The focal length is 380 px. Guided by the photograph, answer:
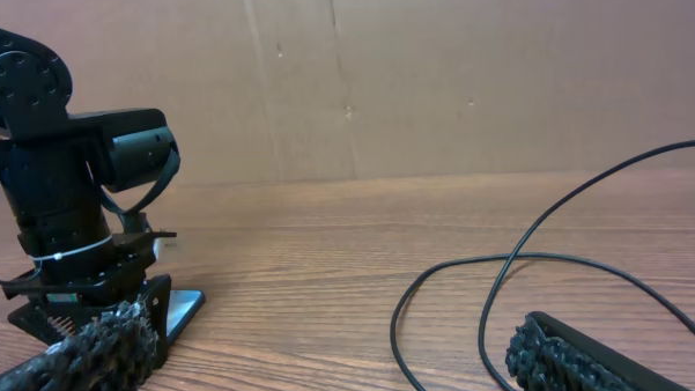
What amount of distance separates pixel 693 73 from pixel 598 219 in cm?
22.9

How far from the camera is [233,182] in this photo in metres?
0.72

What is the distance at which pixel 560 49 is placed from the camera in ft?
1.63

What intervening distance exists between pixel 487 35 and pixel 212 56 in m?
0.44

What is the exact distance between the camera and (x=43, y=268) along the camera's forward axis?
0.29 m

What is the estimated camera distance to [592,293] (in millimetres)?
339

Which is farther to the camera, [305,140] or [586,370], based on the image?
[305,140]

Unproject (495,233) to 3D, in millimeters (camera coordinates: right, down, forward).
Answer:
(174, 44, 445)

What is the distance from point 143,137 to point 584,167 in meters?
0.57

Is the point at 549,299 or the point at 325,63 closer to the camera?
the point at 549,299

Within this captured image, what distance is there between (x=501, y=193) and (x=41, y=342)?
58.0 cm

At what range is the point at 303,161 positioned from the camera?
667mm

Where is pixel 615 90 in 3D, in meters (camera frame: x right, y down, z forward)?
(0.357, -0.139, 0.500)

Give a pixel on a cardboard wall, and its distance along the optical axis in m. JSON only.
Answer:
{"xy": [436, 78], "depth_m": 0.552}

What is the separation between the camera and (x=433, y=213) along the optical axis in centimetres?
50.8

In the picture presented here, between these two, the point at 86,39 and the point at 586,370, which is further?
the point at 86,39

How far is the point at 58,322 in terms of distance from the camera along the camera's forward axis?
1.036 ft

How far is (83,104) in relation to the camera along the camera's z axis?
0.74 m
